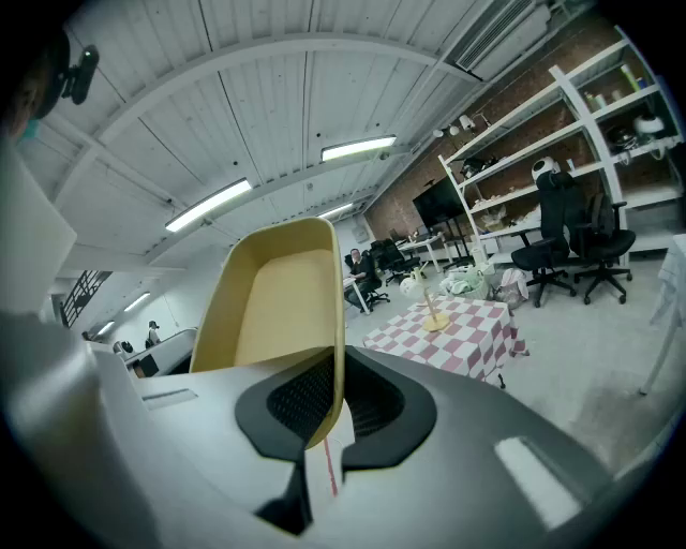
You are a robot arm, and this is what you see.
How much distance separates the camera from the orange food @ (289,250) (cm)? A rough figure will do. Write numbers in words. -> not in the image
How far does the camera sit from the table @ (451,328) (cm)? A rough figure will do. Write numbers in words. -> seventy centimetres
